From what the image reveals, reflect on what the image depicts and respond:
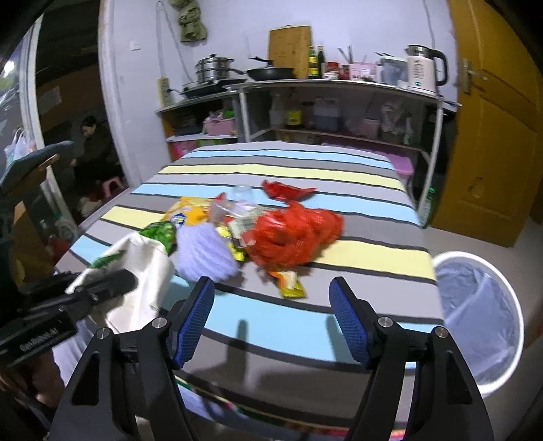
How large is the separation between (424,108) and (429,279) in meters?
1.281

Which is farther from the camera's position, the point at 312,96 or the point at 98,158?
the point at 98,158

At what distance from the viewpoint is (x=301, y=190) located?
12.07 inches

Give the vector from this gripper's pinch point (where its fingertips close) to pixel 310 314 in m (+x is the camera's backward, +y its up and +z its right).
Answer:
(-0.040, -0.040, 0.034)

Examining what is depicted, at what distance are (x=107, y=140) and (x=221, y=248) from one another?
2.174m

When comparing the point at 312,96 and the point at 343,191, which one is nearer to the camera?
the point at 343,191

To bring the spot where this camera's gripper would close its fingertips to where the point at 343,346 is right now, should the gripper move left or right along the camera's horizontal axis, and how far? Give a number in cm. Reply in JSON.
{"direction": "right", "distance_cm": 5.8}

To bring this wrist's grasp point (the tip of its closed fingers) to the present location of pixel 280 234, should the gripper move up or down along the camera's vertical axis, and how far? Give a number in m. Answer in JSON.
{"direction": "up", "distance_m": 0.031}

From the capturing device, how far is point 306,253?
18.5cm

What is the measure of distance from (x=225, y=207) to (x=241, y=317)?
0.143m

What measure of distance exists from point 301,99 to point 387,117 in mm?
555

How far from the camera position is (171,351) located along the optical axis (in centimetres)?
6.1

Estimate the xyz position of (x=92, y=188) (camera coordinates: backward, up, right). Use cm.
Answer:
(-150.3, 39.5, -177.9)

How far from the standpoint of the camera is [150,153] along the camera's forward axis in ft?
4.248

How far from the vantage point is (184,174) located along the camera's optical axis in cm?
45.8

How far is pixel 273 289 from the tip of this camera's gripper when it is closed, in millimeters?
71

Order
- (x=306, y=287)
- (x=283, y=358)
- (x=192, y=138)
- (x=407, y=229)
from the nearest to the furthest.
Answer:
(x=283, y=358) → (x=306, y=287) → (x=407, y=229) → (x=192, y=138)

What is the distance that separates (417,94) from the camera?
0.577 metres

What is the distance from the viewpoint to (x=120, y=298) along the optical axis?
0.122 m

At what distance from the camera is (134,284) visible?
12.9cm

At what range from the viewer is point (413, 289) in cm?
17.1

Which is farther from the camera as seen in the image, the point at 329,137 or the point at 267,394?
the point at 329,137

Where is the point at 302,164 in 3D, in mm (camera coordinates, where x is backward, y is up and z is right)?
(-428, 134, 69)

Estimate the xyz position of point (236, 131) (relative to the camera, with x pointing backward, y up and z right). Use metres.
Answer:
(-1.087, 0.550, -0.193)

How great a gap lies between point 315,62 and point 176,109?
1039 mm

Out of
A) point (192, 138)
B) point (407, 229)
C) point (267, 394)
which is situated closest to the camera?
point (267, 394)

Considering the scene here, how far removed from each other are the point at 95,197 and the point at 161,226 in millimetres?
2102
